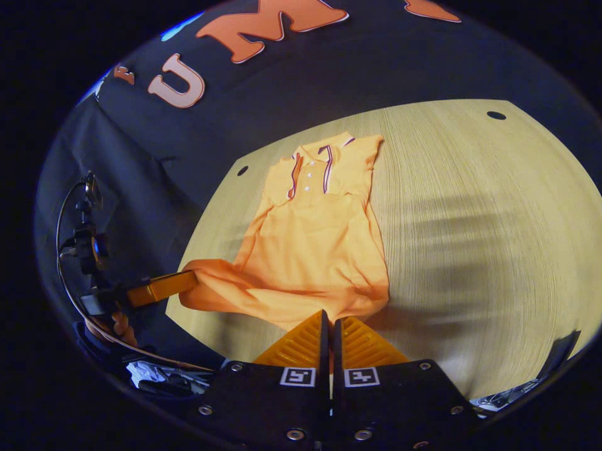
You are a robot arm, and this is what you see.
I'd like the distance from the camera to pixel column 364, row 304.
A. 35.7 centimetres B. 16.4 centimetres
B
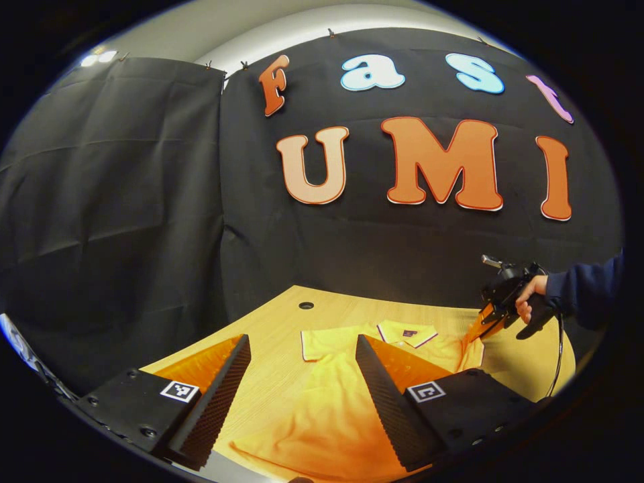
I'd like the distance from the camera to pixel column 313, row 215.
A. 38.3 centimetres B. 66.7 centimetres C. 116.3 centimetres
B
